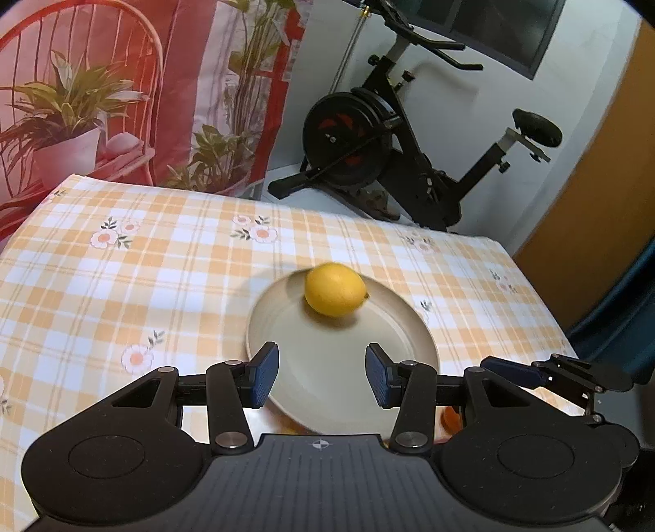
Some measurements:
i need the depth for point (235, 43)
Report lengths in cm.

roughly 55.6 cm

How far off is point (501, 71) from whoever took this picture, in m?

roughly 0.948 m

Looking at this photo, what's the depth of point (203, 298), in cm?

roughly 30.2 cm

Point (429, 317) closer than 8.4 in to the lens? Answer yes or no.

no

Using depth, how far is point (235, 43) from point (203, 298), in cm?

roughly 64.0 cm

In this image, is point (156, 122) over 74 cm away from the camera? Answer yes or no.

no

